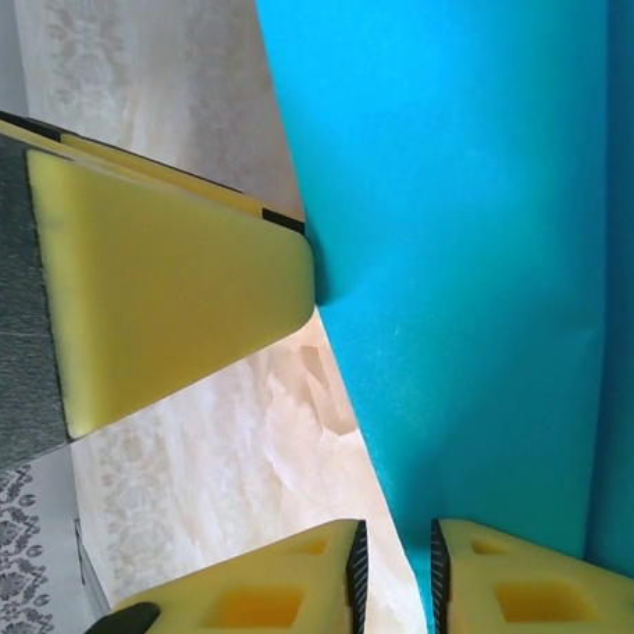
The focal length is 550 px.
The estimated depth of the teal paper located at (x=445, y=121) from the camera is 0.076m.
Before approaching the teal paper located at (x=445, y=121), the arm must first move 0.006m right and 0.067m up.
